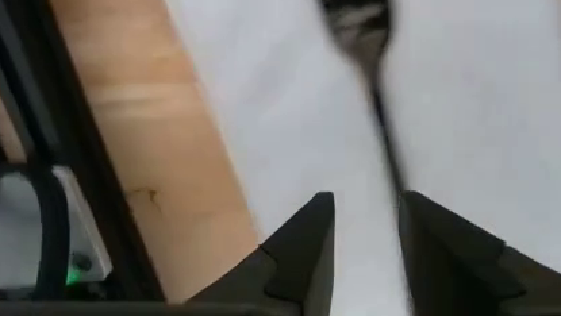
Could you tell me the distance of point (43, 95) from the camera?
163mm

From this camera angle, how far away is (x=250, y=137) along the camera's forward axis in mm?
159

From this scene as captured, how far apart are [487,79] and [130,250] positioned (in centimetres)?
15.4

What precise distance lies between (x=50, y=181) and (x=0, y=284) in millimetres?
58

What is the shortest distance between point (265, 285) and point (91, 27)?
137 mm

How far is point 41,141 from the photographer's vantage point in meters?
0.169

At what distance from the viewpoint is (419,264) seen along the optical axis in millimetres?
87

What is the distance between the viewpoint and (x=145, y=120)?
17.2cm

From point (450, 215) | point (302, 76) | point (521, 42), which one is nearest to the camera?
point (450, 215)

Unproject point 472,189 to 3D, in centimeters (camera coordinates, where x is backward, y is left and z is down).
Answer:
(-14.0, -6.4, 1.1)

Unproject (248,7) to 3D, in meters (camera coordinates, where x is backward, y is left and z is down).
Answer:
(-0.139, 0.010, -0.048)

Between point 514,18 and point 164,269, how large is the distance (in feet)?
0.555

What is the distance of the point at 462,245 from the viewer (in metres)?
0.073

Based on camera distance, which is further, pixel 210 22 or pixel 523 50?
pixel 210 22

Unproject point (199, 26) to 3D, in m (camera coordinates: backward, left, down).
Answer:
(-0.147, 0.027, -0.044)

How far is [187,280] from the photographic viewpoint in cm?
20.0

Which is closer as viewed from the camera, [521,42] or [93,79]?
[521,42]

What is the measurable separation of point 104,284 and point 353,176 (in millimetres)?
113

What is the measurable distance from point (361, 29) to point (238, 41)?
0.041 m

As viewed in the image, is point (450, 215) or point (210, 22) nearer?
point (450, 215)

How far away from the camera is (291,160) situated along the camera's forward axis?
0.517 ft

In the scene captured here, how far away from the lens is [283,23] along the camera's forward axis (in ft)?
0.452

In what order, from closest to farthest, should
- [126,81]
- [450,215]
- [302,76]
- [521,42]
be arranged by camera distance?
[450,215]
[521,42]
[302,76]
[126,81]
